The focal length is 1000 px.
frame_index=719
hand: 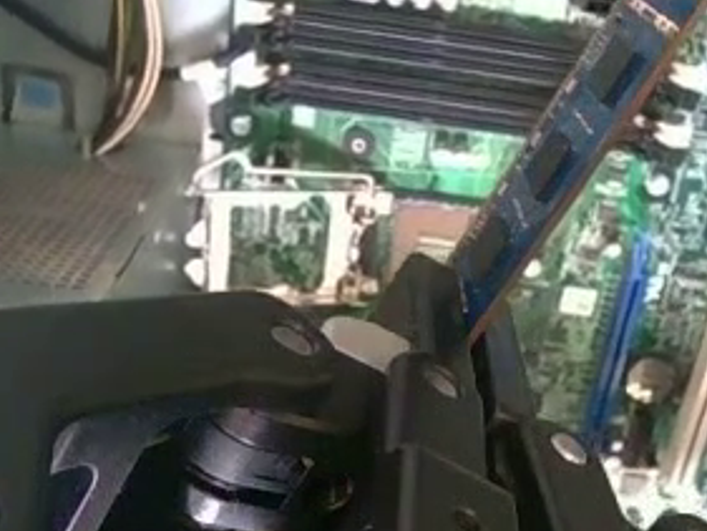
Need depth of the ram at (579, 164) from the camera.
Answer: 0.134 meters
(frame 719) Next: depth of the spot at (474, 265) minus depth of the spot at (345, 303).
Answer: -0.247 meters
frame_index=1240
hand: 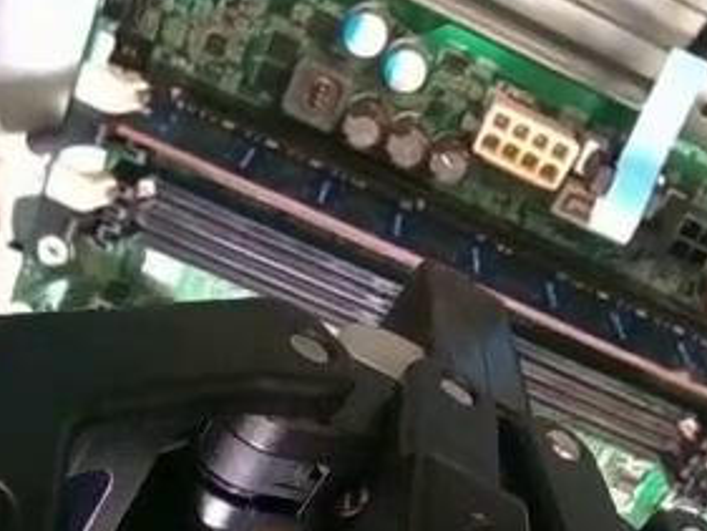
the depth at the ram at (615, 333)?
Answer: 0.188 meters
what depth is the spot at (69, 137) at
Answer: 0.196 meters
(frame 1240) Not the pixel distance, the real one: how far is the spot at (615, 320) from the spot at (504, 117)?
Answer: 0.045 meters
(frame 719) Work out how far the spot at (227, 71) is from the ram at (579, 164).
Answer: 0.249 meters
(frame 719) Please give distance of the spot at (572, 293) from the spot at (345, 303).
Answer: 0.091 meters
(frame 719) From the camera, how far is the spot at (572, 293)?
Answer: 0.396 meters
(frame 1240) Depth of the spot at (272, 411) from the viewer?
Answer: 0.105 meters
